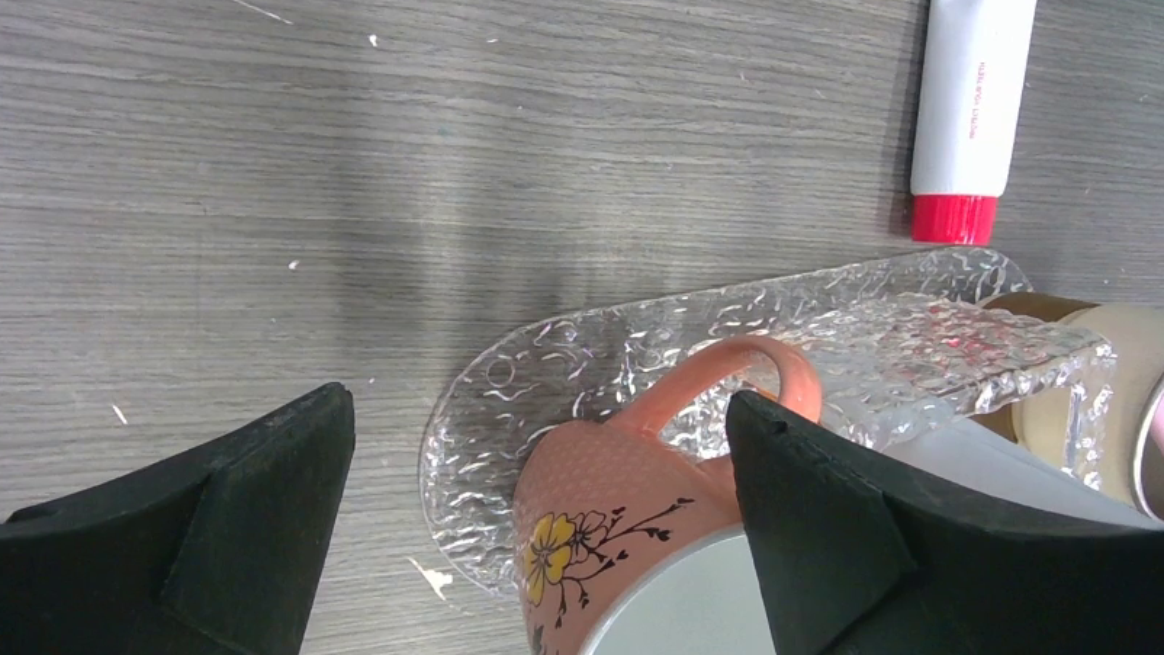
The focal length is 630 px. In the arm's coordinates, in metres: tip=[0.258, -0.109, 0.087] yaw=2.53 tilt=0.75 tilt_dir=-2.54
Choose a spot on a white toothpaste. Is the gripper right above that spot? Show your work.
White toothpaste: at (981, 12)
Where the gripper would land: (475, 338)
Gap right in the picture ≈ 0.185 m
Gap up in the picture ≈ 0.115 m
Picture right, in the arm's axes = (cos(yaw), sin(yaw)) = (cos(2.53), sin(2.53)) = (-0.819, 0.574)
Picture up, in the arm's axes = (-sin(yaw), cos(yaw)) = (-0.574, -0.819)
Move = gap right × picture right + gap up × picture up = 0.185 × (-0.819, 0.574) + 0.115 × (-0.574, -0.819) = (-0.218, 0.012) m
Goal = tip + move = (0.258, -0.109) + (-0.218, 0.012) = (0.040, -0.097) m
Length of the move = √((-0.218)² + 0.012²) = 0.218 m
Lined up (within 0.02 m)? 0.218 ≥ 0.02, so no
